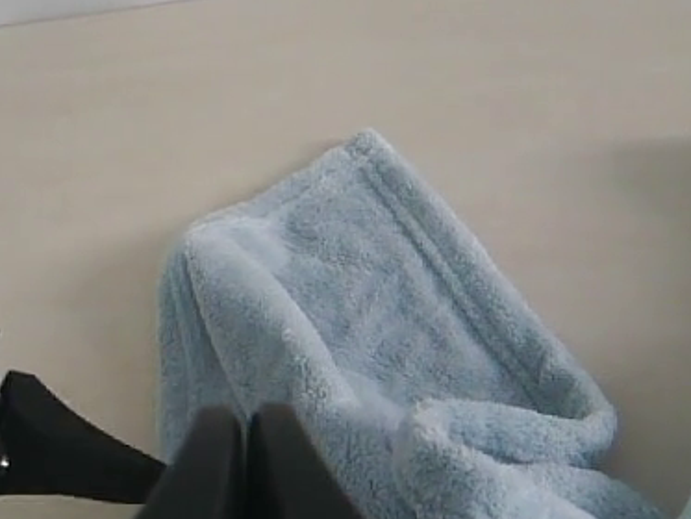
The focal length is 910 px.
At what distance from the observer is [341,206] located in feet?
1.566

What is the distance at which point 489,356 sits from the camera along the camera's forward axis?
0.407m

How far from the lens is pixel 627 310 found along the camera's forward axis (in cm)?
41.0

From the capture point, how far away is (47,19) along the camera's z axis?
665 millimetres

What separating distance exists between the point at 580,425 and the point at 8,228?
1.131 feet

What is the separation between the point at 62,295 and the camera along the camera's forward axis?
0.486 metres

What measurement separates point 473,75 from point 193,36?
20.0 centimetres

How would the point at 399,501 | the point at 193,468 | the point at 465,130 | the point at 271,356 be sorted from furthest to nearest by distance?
the point at 465,130 > the point at 271,356 > the point at 399,501 > the point at 193,468

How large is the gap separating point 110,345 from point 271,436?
1.214 feet

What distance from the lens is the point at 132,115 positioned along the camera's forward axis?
0.571 meters

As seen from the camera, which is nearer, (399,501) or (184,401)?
(399,501)

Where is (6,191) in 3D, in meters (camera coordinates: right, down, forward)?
(-0.210, -0.042, 0.549)

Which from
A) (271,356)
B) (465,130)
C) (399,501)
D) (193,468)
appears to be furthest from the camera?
(465,130)

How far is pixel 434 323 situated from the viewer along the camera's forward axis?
0.421 m

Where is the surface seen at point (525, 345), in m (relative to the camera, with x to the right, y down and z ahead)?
(0.076, 0.037, 0.403)

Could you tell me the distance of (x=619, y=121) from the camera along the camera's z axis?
48.4 cm

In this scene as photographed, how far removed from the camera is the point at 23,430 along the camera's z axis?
273 mm

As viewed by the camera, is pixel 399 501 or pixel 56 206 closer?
pixel 399 501

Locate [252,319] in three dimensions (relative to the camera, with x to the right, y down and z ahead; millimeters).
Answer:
(-41, 27, 402)

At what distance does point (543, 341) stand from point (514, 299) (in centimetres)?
2.4

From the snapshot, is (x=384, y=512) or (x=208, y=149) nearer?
(x=384, y=512)

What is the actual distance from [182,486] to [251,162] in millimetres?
438

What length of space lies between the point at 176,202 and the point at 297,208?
7.6 centimetres
